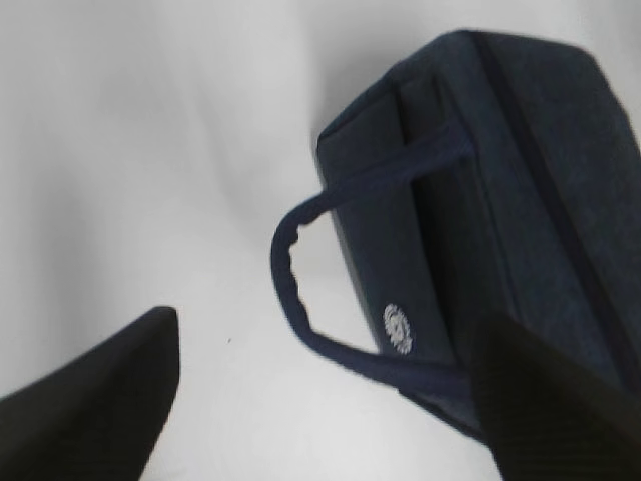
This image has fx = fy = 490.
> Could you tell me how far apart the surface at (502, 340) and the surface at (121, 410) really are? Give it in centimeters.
7.5
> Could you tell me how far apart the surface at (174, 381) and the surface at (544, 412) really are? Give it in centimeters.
7.8
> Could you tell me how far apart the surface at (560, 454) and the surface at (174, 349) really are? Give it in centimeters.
8.0
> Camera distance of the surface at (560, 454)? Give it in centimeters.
8.1
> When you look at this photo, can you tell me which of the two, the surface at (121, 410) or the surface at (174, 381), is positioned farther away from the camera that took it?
surface at (174, 381)
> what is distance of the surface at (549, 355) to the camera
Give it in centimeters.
9.6
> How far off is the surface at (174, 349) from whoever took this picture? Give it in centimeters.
11.4
